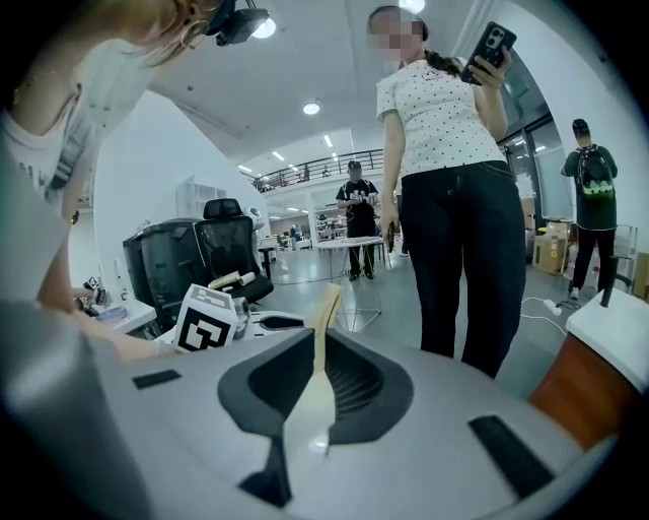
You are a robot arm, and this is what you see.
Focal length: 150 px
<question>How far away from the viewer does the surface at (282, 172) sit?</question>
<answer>~5908 mm</answer>
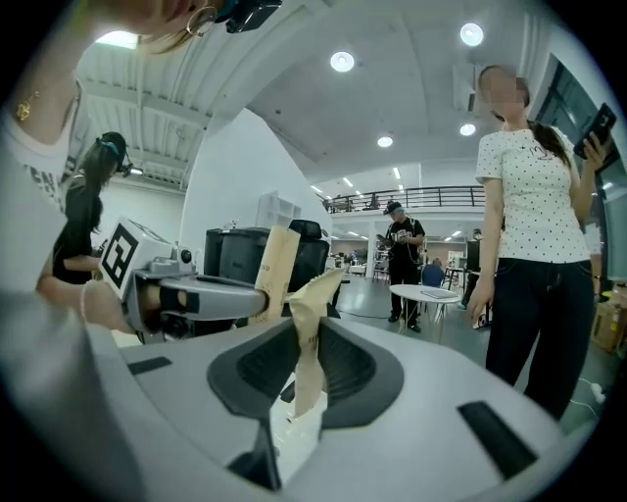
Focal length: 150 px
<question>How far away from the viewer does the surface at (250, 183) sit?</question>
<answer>~2444 mm</answer>
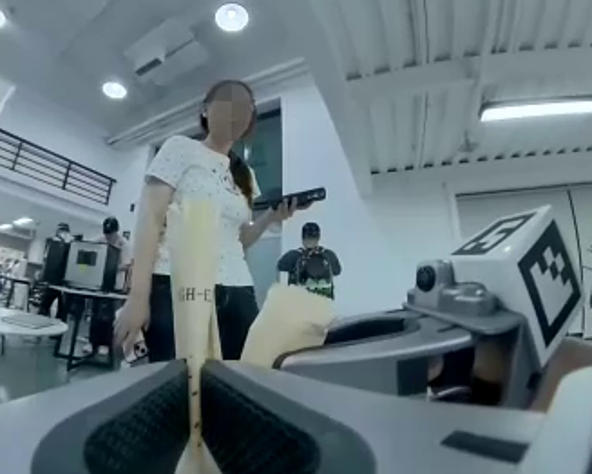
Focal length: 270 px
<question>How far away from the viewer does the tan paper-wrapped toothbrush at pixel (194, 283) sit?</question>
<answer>~106 mm</answer>
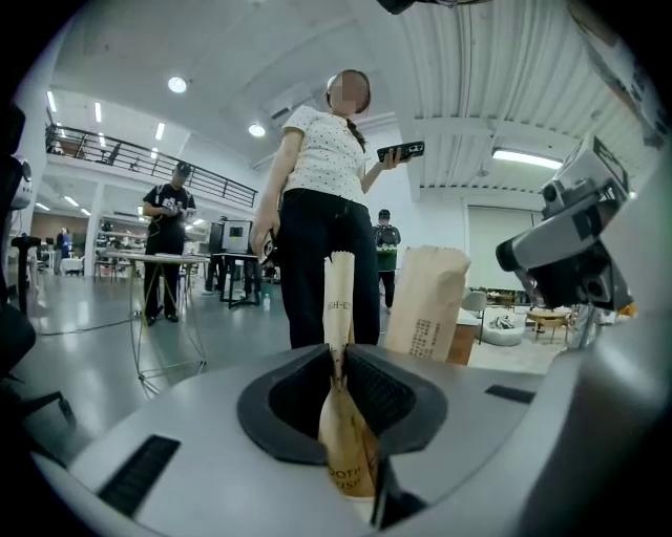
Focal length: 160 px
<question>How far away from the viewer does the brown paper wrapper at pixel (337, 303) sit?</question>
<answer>~113 mm</answer>
